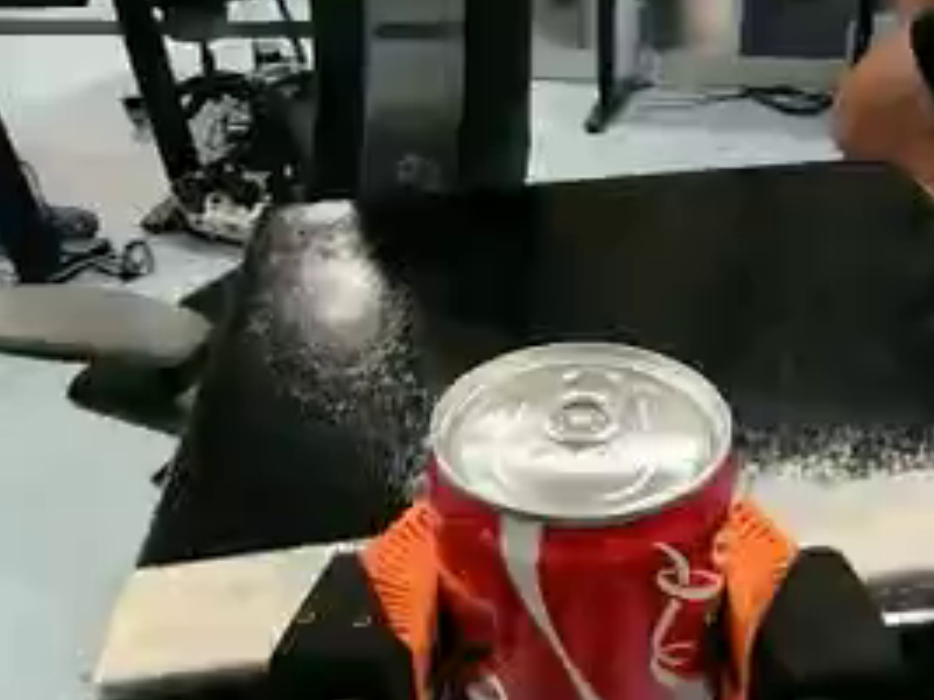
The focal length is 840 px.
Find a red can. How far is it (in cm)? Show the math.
Pixel: (585, 460)
Edge pixels: (446, 609), (715, 609)
Size in the image = 715 − 446 = 269 px
Real size ≈ 5.0 cm
Depth = focal length × real size / size in the image = 840 × 5.0 / 269 = 15.6 cm
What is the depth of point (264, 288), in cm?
48.4
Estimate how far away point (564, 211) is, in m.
0.562
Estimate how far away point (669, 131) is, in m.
3.006
